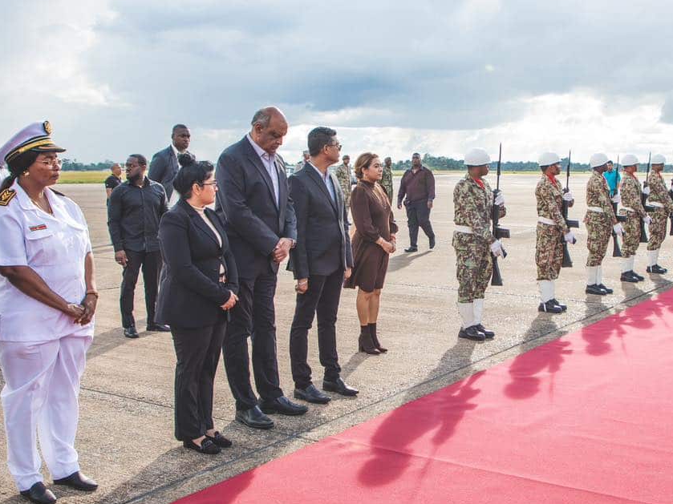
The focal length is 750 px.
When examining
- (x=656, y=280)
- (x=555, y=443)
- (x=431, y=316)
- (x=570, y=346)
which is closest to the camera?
(x=555, y=443)

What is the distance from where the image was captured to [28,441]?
3950mm

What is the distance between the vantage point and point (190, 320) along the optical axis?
4.47m

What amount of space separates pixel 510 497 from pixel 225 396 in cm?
259

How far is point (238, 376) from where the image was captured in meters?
5.09

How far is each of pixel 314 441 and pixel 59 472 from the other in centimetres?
151

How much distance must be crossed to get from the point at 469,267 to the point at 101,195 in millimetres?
37287

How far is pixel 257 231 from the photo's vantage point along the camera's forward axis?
499 cm

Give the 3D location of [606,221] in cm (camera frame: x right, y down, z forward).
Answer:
(385, -43, 1045)

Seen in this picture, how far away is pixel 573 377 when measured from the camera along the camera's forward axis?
6.16 meters

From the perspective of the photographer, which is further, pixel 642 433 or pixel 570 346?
pixel 570 346

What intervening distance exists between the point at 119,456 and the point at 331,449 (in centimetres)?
127

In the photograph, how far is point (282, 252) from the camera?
5116 millimetres

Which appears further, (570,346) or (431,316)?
(431,316)

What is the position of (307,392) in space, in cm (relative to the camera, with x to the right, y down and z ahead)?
(-21, 105, 558)

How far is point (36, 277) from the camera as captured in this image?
3.79 meters

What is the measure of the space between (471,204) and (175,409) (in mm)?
4311

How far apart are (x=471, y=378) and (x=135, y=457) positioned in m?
2.85

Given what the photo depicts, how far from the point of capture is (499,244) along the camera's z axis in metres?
8.09

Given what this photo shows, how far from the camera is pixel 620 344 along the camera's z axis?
24.1ft

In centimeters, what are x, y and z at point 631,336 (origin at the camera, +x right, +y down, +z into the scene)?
(311, 89, 769)

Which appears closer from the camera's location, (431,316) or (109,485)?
(109,485)

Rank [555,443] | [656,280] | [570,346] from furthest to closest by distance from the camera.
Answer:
[656,280]
[570,346]
[555,443]
